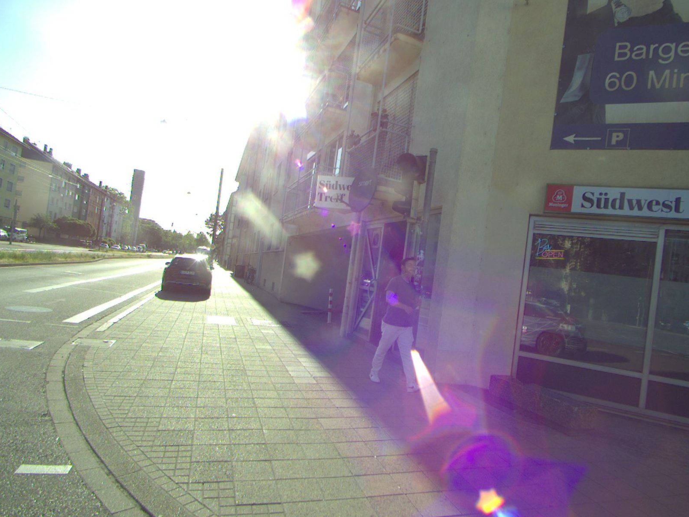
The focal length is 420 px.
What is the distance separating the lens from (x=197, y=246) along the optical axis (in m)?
47.1

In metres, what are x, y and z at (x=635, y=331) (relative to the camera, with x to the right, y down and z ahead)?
(4.01, 0.97, 5.73)

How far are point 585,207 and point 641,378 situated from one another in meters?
2.37

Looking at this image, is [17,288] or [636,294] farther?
[17,288]

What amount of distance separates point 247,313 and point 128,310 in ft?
10.7

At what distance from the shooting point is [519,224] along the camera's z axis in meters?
6.42

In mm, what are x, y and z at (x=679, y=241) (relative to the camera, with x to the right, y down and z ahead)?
(4645, -232, 5783)

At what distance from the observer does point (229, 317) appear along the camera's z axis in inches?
444

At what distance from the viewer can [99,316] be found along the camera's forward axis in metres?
8.88

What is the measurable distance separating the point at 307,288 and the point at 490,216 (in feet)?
39.3

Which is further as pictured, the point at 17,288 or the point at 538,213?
the point at 17,288

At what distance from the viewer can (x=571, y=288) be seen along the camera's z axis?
613 centimetres

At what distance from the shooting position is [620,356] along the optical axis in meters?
5.79

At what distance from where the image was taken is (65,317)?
27.1 ft

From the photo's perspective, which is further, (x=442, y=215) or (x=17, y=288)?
(x=17, y=288)

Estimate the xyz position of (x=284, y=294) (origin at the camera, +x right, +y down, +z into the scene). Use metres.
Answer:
(-2.46, 1.40, 17.51)

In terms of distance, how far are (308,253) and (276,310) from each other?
4.27 m

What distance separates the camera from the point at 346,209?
8.35 m

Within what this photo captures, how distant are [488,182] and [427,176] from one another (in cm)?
109

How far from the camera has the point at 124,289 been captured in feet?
50.2

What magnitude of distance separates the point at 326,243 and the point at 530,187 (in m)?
12.2
